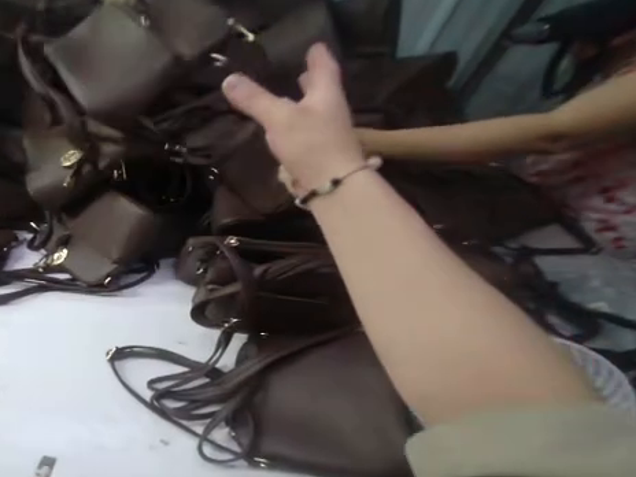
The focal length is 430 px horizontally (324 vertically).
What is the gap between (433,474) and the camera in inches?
10.59

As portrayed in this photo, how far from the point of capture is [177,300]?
61.6 centimetres

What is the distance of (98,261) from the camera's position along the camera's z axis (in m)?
0.586

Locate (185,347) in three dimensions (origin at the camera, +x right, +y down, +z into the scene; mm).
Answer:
(-168, 193, 559)

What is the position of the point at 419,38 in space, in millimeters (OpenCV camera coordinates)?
(230, -731, 1569)

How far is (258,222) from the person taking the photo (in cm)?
60.1

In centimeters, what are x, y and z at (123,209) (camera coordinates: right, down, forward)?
(-26.2, -6.3, 57.9)

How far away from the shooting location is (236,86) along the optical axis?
335 mm

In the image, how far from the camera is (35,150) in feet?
2.026

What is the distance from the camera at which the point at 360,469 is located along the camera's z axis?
449 millimetres

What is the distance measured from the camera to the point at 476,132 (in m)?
0.758

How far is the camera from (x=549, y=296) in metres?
0.747
